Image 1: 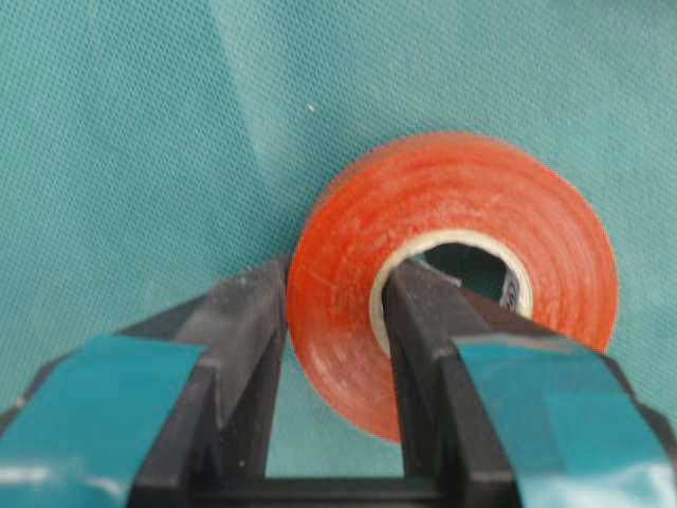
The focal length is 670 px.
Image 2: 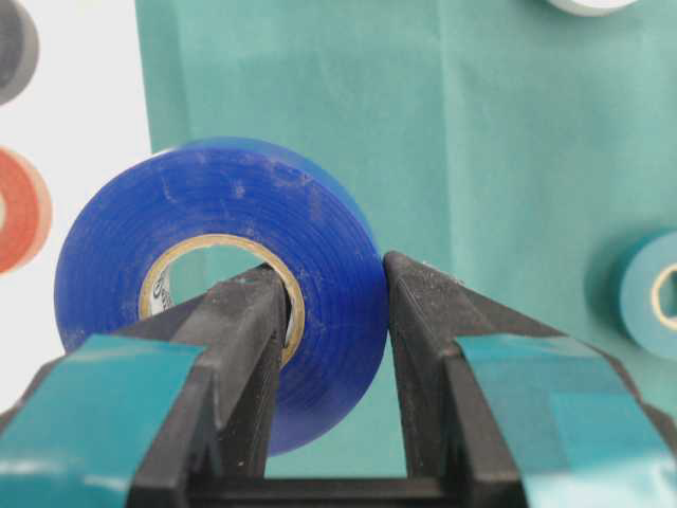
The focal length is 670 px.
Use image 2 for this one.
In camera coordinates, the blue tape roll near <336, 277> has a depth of 0.136 m.
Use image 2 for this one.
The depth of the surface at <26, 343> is 0.105 m.
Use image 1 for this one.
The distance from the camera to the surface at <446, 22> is 0.157 m.
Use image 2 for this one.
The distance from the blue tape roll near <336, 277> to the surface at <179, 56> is 0.280 m.
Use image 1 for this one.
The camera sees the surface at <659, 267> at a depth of 0.172 m.
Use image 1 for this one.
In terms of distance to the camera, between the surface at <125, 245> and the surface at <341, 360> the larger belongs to the surface at <125, 245>.
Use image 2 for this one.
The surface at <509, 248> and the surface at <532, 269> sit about 0.018 m from each other.
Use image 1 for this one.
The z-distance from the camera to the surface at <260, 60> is 0.159 m.
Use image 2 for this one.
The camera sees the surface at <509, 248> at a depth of 0.386 m.
